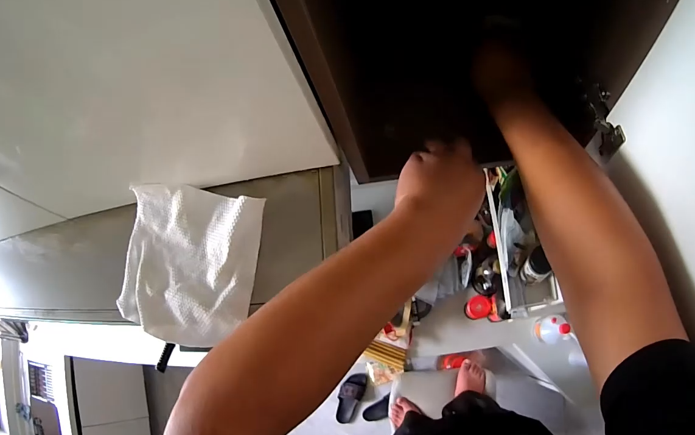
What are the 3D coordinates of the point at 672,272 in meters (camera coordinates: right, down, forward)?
(0.295, 0.051, 0.242)

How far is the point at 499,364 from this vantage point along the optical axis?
1491 mm

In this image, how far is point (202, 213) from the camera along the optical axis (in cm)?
41.6

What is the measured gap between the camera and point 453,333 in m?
1.054

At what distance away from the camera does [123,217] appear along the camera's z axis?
459mm

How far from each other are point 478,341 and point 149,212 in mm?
1028

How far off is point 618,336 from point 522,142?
21.8 centimetres

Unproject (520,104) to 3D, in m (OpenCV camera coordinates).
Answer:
(0.198, -0.132, 0.386)

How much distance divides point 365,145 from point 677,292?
40.5cm

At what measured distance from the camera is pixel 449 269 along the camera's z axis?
40.89 inches

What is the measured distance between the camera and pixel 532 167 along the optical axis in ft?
1.103

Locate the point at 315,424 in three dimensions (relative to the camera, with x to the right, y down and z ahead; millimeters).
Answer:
(-172, 983, 1589)

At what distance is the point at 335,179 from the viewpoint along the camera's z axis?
1.333ft

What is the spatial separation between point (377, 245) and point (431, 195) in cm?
7.5

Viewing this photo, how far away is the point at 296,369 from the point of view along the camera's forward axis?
24.9cm

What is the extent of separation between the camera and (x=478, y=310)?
944 mm
